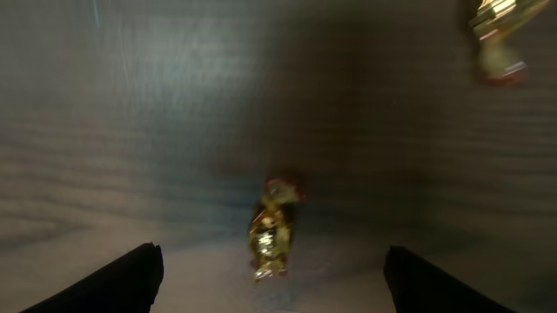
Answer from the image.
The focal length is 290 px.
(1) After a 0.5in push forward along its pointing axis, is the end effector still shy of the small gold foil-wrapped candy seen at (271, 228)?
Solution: Yes.
